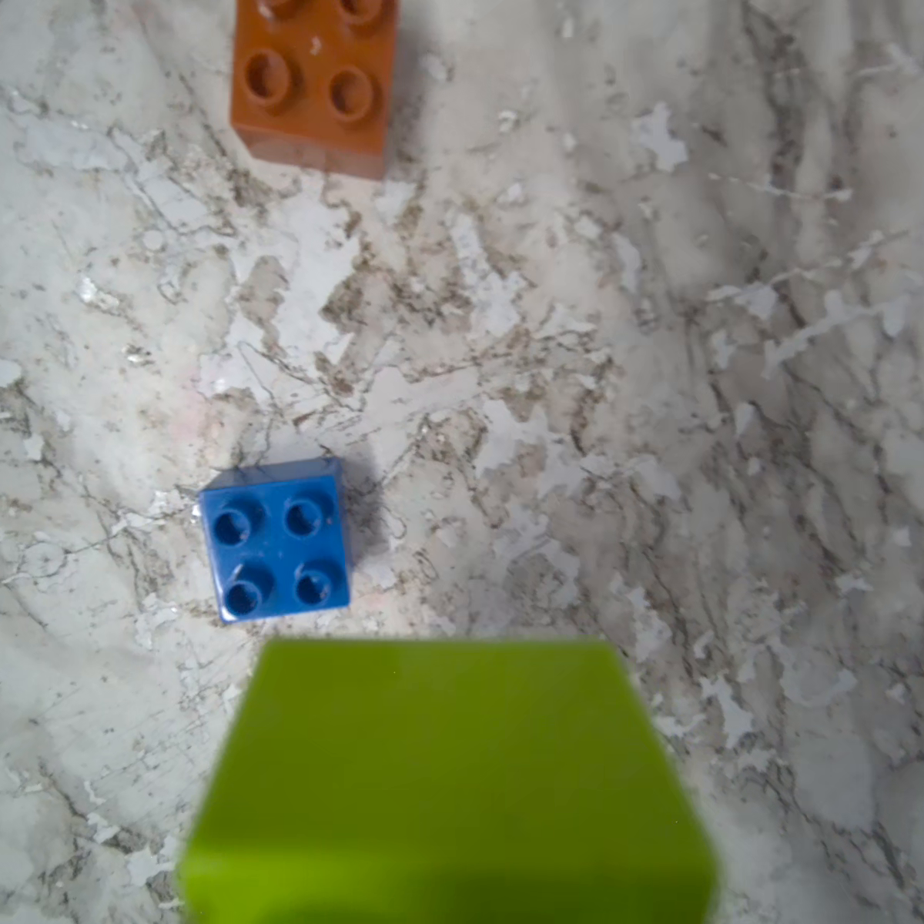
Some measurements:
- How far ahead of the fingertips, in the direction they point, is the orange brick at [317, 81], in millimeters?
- The orange brick at [317, 81]: 62 mm.
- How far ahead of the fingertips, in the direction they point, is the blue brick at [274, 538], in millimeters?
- The blue brick at [274, 538]: 38 mm.
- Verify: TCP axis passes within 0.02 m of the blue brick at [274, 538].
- No.
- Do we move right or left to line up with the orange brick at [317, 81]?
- Left.
